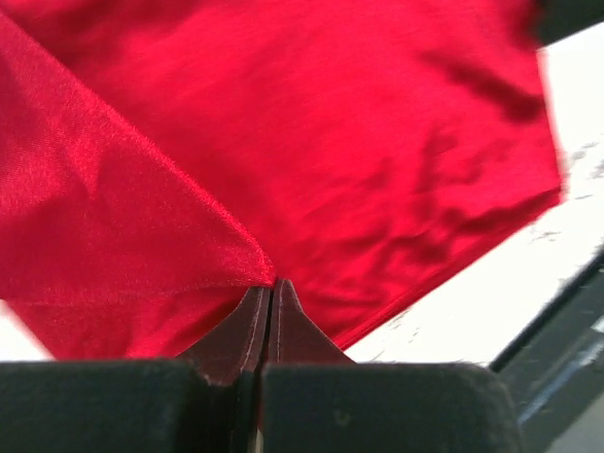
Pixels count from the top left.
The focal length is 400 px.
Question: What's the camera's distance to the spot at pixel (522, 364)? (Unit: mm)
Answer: ~323 mm

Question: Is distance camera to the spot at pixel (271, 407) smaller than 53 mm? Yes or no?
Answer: yes

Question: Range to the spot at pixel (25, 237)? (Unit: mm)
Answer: ~159 mm

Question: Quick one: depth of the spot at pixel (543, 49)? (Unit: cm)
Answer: ~24.0 cm

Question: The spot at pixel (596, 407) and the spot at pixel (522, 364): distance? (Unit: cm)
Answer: ~12.7 cm

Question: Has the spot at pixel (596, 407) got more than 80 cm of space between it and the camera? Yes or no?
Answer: no

